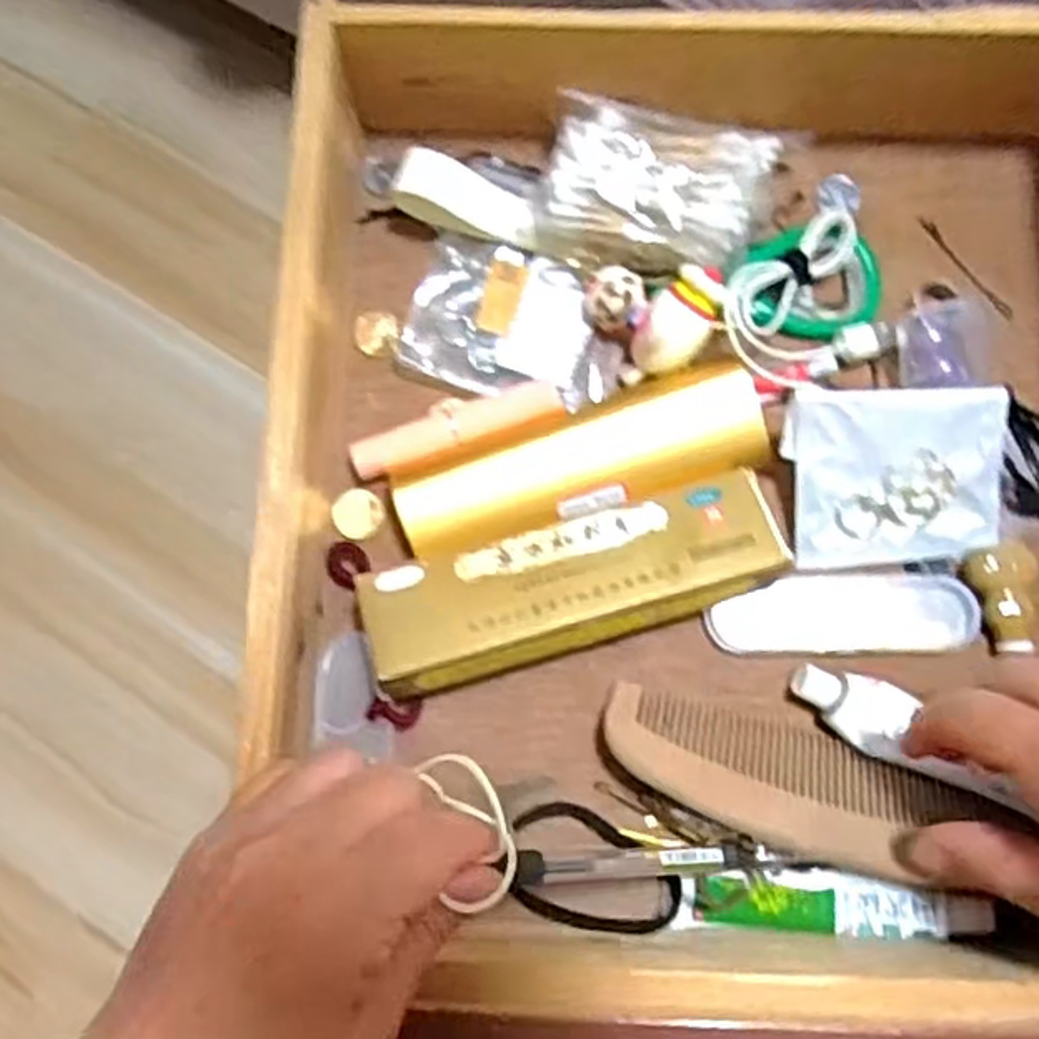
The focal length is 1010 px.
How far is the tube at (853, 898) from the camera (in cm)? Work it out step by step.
Edges: (680, 896), (994, 911)
Actual span ≈ 11.1 cm
Span in the image = sqrt((994 - 680)^2 + (911 - 896)^2) = 314 px
Distance = focal length * actual span / span in the image = 1010 * 11.1 / 314 = 35.7 cm
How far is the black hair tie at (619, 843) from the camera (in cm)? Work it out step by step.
Edges: (516, 831), (681, 878)
Actual span ≈ 6.3 cm
Span in the image = sqrt((681 - 516)^2 + (878 - 831)^2) = 172 px
Distance = focal length * actual span / span in the image = 1010 * 6.3 / 172 = 37.0 cm
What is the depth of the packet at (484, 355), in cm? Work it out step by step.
Edges: (410, 301), (624, 354)
Actual span ≈ 9.0 cm
Span in the image = sqrt((624 - 410)^2 + (354 - 301)^2) = 220 px
Distance = focal length * actual span / span in the image = 1010 * 9.0 / 220 = 41.3 cm
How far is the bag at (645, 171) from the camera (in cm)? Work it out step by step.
Edges: (545, 171), (759, 218)
Actual span ≈ 8.7 cm
Span in the image = sqrt((759 - 545)^2 + (218 - 171)^2) = 219 px
Distance = focal length * actual span / span in the image = 1010 * 8.7 / 219 = 40.1 cm
